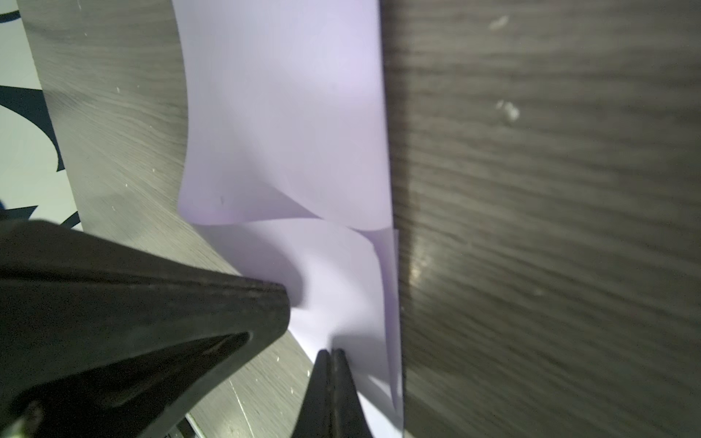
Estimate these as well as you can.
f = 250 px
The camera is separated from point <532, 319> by 5.4 centimeters.
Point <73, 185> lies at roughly 36.2 centimeters from the camera.
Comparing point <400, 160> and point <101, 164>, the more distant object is point <101, 164>.
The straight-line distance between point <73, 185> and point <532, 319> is 53.5 centimeters.
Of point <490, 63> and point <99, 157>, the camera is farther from point <99, 157>.
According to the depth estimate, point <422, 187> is 6.1 centimeters from the camera.
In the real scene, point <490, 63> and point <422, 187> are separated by 2.6 centimeters, point to point.
